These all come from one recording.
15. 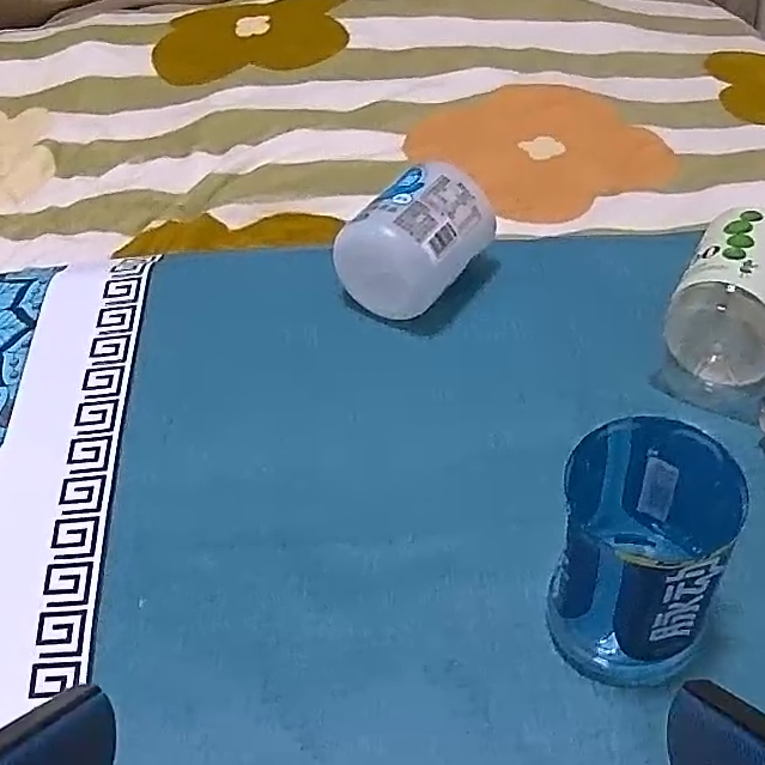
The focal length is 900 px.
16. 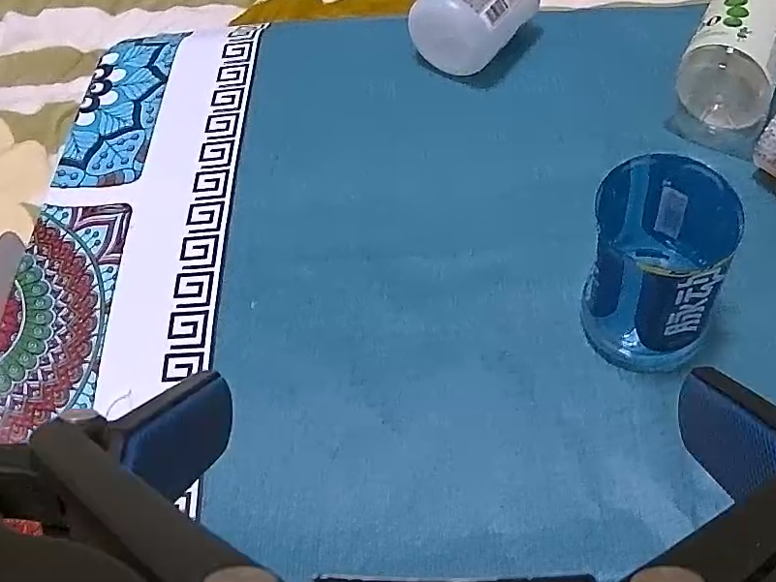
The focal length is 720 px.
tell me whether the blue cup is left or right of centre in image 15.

right

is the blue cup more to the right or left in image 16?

right

